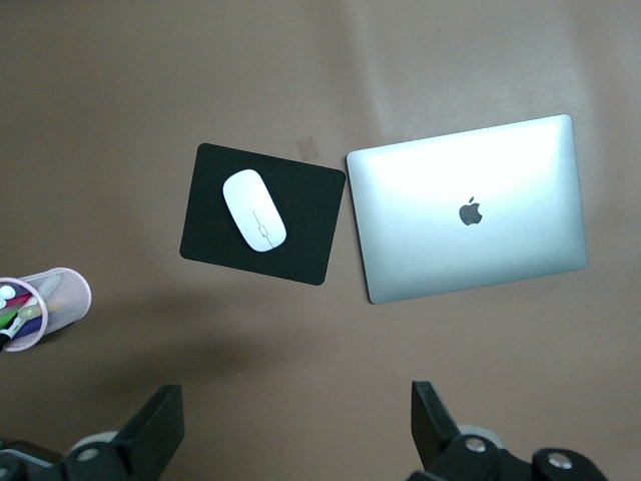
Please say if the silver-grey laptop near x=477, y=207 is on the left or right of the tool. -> right
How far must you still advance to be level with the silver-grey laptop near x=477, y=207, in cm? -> 36.5 cm
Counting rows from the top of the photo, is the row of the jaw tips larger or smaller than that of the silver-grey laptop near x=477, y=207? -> larger
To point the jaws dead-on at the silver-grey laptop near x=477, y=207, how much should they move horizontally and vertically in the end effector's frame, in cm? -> right: 21.6 cm, up: 8.0 cm
